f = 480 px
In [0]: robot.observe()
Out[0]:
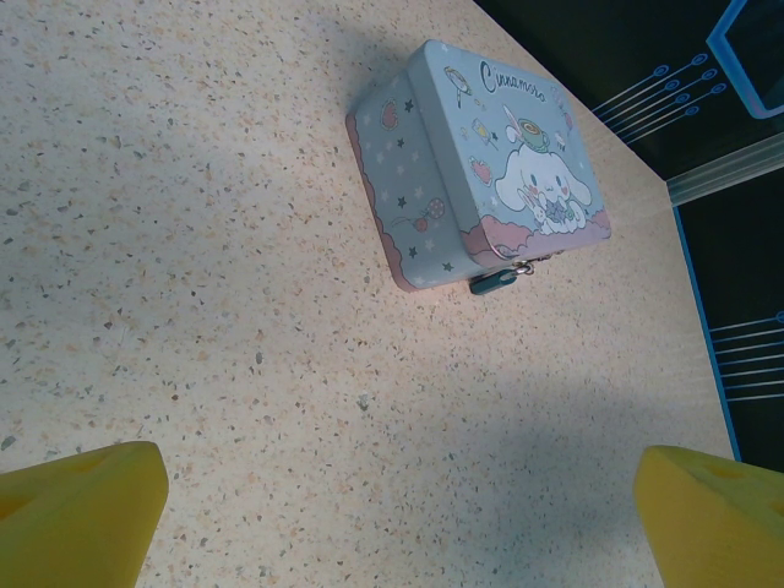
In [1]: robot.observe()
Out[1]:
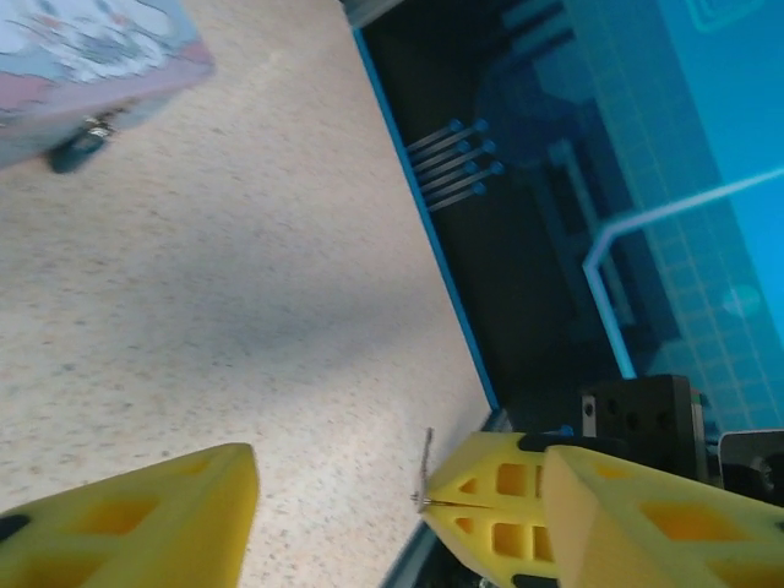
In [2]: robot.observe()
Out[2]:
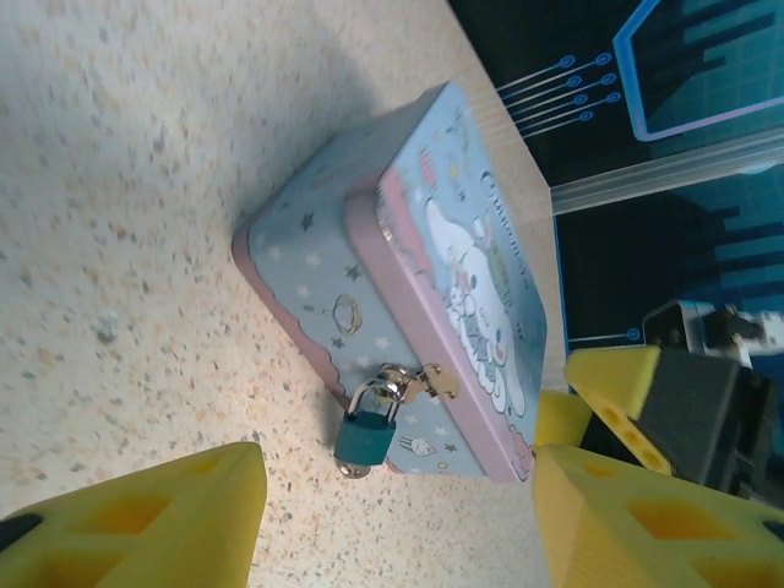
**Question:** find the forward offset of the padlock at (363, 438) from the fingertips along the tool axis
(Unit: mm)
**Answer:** 92 millimetres.

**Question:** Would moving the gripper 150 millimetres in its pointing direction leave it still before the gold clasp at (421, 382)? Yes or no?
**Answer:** No.

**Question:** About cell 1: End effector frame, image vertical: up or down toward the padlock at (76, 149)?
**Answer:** Up.

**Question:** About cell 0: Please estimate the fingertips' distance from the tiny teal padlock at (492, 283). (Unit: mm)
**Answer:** 257 millimetres.

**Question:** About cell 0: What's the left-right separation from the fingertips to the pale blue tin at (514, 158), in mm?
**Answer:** Right 69 millimetres.

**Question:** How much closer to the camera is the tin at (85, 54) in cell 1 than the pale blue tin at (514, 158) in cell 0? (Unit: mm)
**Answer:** 55 millimetres.

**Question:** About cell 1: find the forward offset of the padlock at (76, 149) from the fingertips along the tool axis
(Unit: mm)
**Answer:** 206 millimetres.

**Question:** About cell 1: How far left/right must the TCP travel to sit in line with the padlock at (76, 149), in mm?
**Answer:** Left 185 millimetres.

